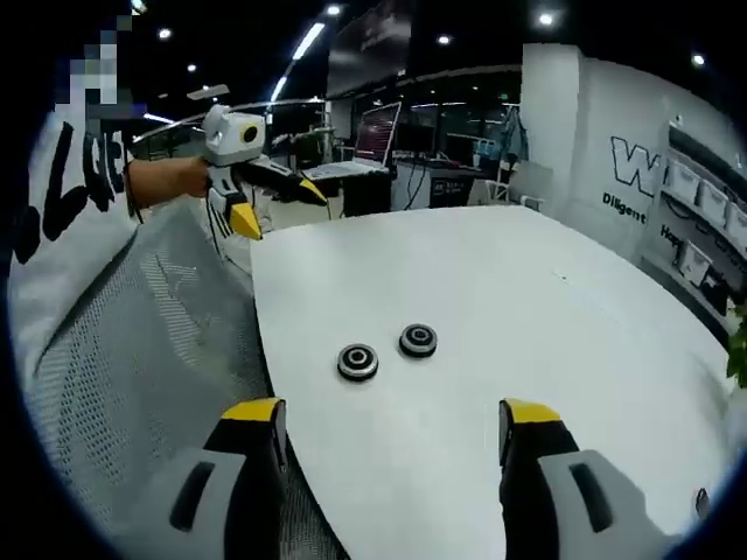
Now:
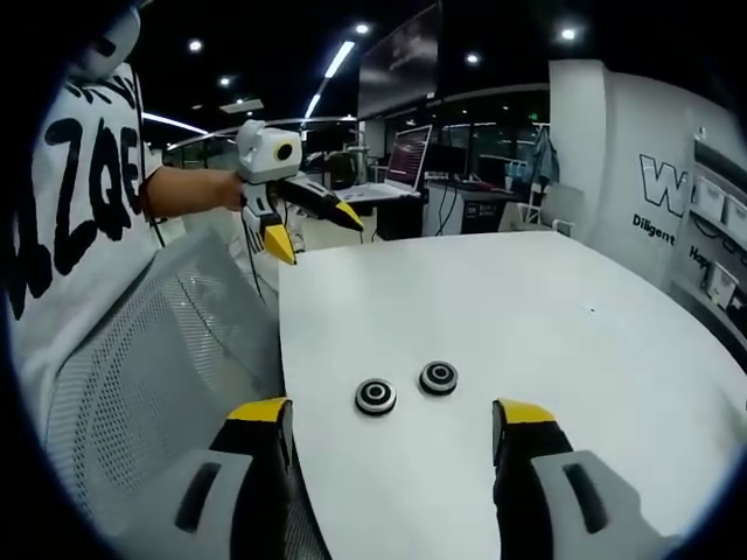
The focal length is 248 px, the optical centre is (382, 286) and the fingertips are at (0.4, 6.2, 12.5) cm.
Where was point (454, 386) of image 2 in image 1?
[434, 348]
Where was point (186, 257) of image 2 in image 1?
[160, 234]
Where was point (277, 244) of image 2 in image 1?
[244, 222]
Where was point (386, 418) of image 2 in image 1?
[370, 382]
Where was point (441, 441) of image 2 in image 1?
[429, 404]
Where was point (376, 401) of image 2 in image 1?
[358, 366]
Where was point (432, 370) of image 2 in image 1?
[411, 333]
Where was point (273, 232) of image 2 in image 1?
[240, 211]
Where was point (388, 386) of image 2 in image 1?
[369, 351]
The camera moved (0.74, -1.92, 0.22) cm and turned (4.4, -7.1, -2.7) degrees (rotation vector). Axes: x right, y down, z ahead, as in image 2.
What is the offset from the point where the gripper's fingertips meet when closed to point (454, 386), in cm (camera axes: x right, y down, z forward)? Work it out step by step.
Same point in image 1: (434, 348)
Lens distortion: too large to triangulate
Depth by eye ~ 25.4 cm
Right of the camera ~ 8.1 cm
Down from the camera ~ 11.2 cm
From the fingertips = (right, down, depth) - fingertips = (8.1, 11.2, 25.4) - (0.4, 6.2, 12.5) = (7.7, 5.0, 12.9) cm
Would closing now pinch that exact spot? no
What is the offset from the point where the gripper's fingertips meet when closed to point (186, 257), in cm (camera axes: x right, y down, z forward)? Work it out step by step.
Same point in image 1: (160, 234)
Lens distortion: too large to triangulate
Depth by eye ~ 21.1 cm
Right of the camera ~ -22.0 cm
Down from the camera ~ -3.3 cm
From the fingertips = (right, down, depth) - fingertips = (-22.0, -3.3, 21.1) - (0.4, 6.2, 12.5) = (-22.4, -9.5, 8.6) cm
Would closing now pinch that exact spot? no
